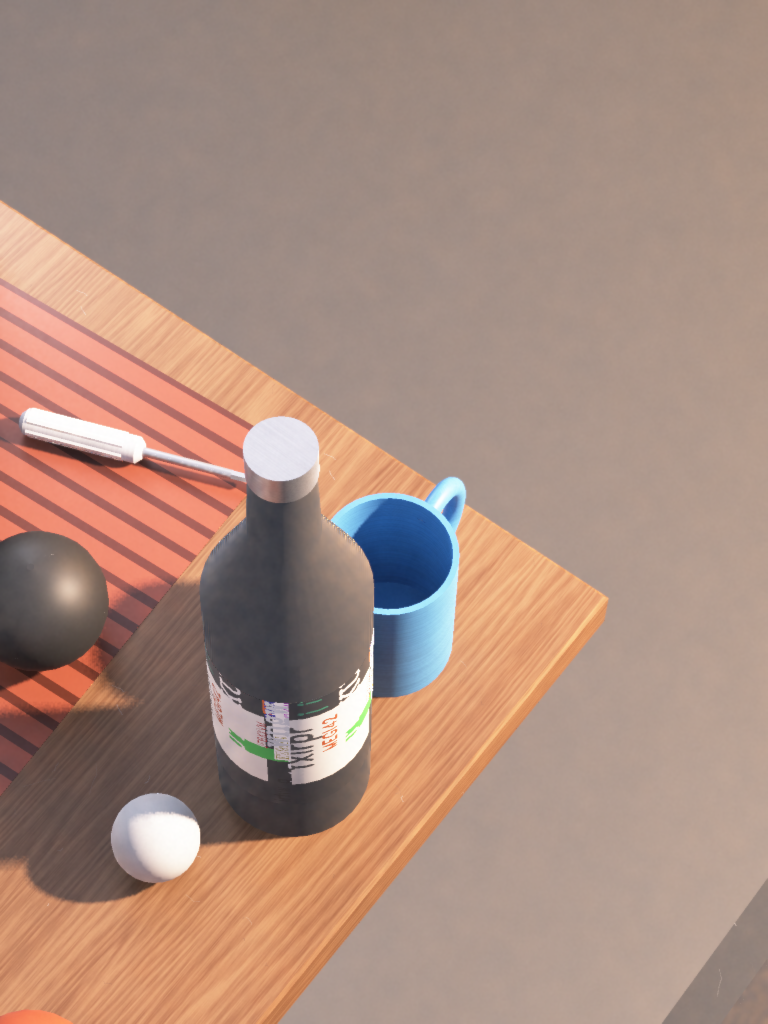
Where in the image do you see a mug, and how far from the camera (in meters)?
(408, 577), 1.275 meters

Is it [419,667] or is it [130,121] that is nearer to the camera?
[419,667]

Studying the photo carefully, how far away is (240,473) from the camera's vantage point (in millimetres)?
1308

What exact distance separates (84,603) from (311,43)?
5.191 ft

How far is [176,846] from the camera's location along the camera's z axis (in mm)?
1173

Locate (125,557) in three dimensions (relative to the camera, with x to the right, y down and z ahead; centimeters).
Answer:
(-13.5, 2.4, 129.3)

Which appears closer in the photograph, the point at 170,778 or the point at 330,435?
the point at 170,778

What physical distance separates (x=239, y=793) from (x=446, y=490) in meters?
0.18

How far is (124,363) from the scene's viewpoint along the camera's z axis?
135.5 centimetres

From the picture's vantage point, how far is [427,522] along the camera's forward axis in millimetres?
1217

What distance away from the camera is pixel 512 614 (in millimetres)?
1280

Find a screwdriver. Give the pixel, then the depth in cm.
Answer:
[106, 441], 131.2 cm

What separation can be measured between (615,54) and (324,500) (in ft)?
4.90

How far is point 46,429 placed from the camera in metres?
1.32

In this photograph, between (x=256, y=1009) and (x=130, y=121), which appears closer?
(x=256, y=1009)

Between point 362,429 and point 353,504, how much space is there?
1.24 meters

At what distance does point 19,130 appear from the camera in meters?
2.63

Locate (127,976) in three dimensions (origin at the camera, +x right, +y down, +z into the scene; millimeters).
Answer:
(-122, 221, 1178)

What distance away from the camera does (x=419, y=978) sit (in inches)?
85.03
